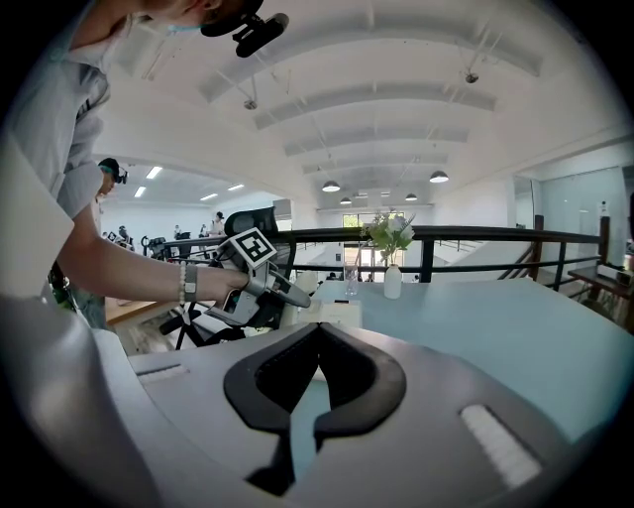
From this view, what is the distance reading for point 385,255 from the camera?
0.545 metres

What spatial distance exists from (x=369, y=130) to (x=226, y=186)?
16.704 feet

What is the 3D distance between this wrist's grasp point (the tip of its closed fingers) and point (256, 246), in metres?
0.186

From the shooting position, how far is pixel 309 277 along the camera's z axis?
345 mm

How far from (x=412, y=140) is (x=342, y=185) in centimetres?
315.8

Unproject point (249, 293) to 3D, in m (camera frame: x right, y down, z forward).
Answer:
(-0.111, 0.068, 0.219)

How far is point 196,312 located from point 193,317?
0.124 ft

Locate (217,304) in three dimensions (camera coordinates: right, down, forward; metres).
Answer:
(-0.168, 0.089, 0.212)

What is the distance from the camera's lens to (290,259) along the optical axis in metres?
0.730

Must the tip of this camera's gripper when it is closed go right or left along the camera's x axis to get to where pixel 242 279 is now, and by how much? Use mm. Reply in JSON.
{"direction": "left", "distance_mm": 120}

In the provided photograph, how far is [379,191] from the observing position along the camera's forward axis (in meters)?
5.756

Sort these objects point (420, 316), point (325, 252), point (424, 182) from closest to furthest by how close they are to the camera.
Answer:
point (420, 316), point (424, 182), point (325, 252)

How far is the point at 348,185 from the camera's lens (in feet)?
19.127

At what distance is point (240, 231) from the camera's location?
2.630 ft

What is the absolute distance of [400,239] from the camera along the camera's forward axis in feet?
1.573

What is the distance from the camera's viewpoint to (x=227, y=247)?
246 mm

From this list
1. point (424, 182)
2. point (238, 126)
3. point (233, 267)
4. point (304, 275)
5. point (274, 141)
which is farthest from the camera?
point (424, 182)

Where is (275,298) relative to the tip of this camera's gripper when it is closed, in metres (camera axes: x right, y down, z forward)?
(-0.072, 0.035, 0.154)

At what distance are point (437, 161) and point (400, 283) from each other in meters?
6.011

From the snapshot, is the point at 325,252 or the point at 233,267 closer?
the point at 233,267

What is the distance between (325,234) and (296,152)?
15.866ft

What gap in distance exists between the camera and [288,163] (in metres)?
4.573

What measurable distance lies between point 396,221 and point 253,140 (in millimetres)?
4357

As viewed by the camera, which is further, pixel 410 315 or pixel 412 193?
pixel 412 193

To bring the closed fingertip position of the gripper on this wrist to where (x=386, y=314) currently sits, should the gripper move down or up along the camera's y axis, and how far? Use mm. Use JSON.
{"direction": "down", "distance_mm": 148}

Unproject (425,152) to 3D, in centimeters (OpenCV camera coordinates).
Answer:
(337.0, -310.4, 365.3)

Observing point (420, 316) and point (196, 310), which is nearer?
point (420, 316)
